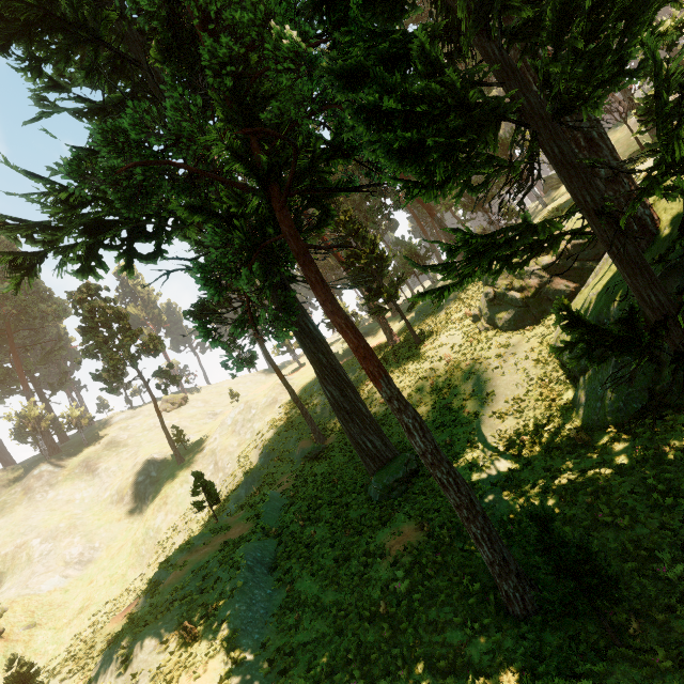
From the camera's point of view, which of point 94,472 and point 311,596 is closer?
point 311,596

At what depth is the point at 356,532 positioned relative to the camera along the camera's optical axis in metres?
15.8

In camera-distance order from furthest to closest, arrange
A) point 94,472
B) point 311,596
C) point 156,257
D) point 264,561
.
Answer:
point 94,472
point 156,257
point 264,561
point 311,596

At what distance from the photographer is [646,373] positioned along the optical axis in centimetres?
1179

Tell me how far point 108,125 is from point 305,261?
25.0 ft

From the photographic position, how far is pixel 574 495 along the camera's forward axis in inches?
456

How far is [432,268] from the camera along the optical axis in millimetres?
9289

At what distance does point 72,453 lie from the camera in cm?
5447

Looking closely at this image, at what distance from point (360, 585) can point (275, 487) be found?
13569mm

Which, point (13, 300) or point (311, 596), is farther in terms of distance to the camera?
point (13, 300)

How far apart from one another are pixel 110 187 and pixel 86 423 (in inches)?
2372

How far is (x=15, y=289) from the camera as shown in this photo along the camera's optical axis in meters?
15.9

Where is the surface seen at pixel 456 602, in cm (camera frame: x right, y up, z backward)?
(354, -802, -1054)

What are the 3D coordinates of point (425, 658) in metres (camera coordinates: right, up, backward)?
(2.33, -8.80, -9.50)

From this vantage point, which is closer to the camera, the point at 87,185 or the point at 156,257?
the point at 87,185

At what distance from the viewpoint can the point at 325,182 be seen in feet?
47.8

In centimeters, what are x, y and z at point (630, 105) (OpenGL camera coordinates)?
(2286, 1879, -2714)

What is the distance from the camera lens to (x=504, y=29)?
880cm

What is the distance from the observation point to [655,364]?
11.7 m

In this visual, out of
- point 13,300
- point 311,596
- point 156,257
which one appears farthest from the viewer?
point 13,300

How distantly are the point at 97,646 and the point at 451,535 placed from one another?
1918 cm

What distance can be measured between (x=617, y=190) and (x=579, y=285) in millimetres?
9025

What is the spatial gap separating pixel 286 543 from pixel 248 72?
66.5 ft
